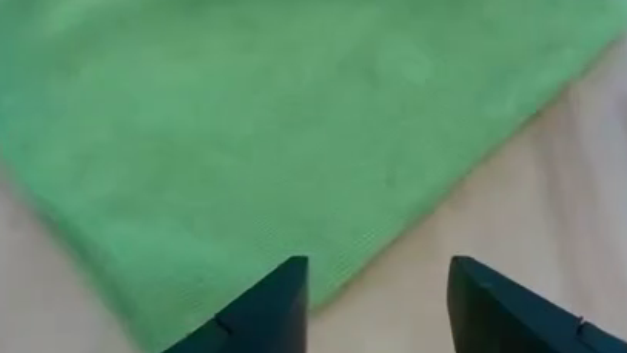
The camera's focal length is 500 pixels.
depth to point x=376, y=272 - 17.8 centimetres
depth to point x=492, y=167 - 21.1 centimetres
depth to point x=455, y=188 - 20.2 centimetres
depth to point x=362, y=87 - 23.3 centimetres
depth to point x=154, y=148 - 20.2 centimetres
depth to point x=79, y=110 - 21.1 centimetres
distance between point x=492, y=167 and point x=194, y=205 - 12.4 centimetres
depth reading for point x=194, y=205 - 18.8 centimetres
